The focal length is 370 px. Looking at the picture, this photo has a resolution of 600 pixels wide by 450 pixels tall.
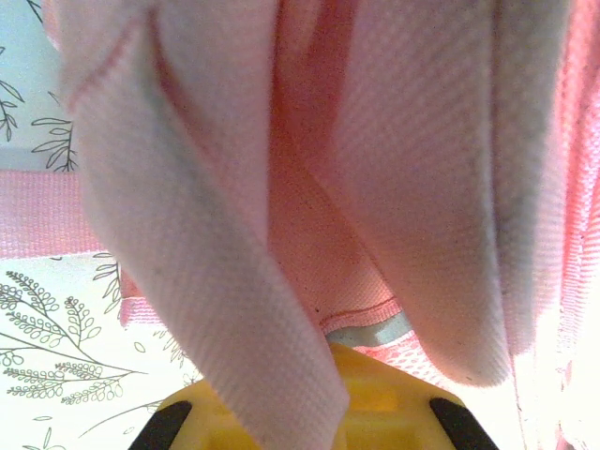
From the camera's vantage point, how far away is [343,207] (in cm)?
10.6

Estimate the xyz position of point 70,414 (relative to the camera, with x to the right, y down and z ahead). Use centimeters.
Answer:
(-8.3, 6.8, 12.9)

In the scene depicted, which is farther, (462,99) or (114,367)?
(114,367)

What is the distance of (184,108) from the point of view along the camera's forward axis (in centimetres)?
7.4

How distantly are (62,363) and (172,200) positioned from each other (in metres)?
0.096

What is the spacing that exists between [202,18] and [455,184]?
64mm

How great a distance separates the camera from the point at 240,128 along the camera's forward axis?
0.260 ft

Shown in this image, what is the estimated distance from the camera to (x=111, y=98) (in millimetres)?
72

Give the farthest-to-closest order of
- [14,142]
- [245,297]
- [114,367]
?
[114,367]
[14,142]
[245,297]

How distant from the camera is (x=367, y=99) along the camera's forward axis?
3.38 inches

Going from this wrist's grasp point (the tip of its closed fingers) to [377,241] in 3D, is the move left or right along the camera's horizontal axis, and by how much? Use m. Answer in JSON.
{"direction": "right", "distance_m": 0.019}

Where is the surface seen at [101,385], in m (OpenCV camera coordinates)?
(-0.074, 0.059, 0.133)

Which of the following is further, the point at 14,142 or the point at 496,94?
the point at 14,142

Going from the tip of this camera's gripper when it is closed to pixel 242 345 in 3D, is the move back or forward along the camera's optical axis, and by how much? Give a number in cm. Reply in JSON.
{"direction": "back", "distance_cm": 2.6}

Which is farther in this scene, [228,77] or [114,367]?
[114,367]

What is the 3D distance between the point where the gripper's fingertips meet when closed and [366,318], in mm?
31

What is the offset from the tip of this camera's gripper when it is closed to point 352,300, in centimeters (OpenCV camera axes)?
(1.4, -1.0, 2.4)

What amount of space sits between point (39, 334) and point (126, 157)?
0.088 m

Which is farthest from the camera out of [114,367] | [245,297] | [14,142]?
[114,367]

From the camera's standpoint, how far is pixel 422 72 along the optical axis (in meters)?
0.075

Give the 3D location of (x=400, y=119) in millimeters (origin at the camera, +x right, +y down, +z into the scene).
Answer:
(22, -24, 82)

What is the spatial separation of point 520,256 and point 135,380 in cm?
13.8

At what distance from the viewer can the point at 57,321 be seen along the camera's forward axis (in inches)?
4.83

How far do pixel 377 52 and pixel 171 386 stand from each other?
14.2cm

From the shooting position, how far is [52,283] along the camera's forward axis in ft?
0.395

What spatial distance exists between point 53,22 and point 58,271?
0.078 meters

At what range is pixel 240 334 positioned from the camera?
0.068 m
